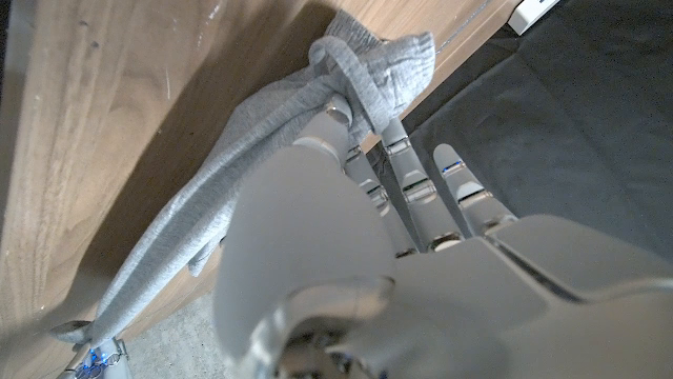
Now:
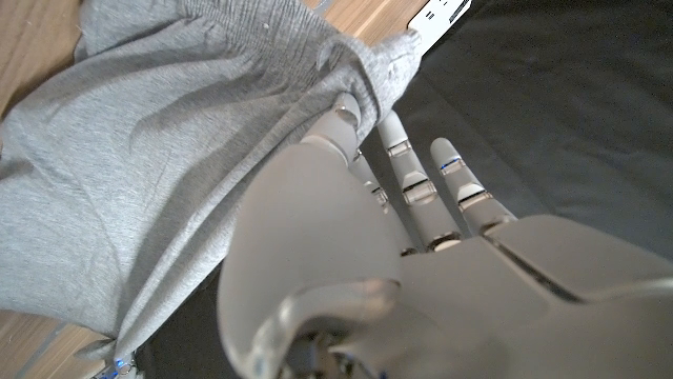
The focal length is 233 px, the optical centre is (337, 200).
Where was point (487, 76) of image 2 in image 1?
[589, 55]
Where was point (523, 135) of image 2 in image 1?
[612, 118]
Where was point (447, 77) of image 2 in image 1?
[545, 55]
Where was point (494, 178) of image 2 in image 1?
[573, 156]
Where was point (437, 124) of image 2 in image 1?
[528, 104]
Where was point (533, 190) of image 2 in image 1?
[609, 168]
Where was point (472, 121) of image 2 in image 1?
[563, 102]
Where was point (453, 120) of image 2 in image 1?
[544, 100]
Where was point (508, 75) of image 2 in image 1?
[612, 55]
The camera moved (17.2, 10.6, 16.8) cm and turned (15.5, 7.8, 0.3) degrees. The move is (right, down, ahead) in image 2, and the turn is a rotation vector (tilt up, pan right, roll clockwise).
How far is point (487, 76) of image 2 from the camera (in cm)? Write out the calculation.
Match in image 1: (589, 55)
Lens distortion: small, but non-square pixels can throw off triangulation
Depth ≈ 51.4 cm
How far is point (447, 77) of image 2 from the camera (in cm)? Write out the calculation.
Match in image 1: (545, 55)
Lens distortion: small, but non-square pixels can throw off triangulation
Depth ≈ 54.4 cm
